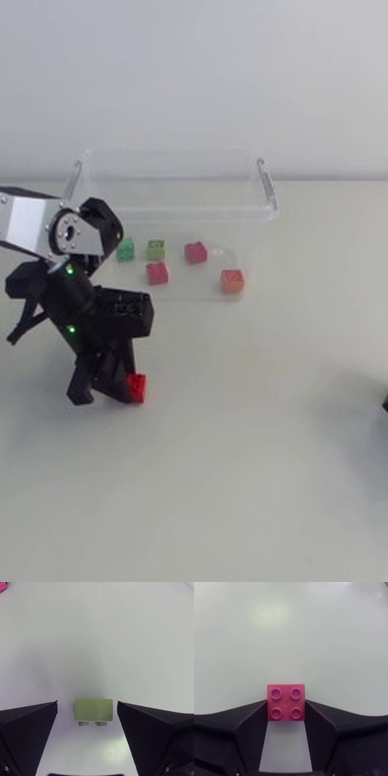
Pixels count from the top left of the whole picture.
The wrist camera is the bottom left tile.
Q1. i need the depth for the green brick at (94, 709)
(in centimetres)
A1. 9.7 centimetres.

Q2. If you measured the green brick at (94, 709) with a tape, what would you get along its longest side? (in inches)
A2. 1.3 inches.

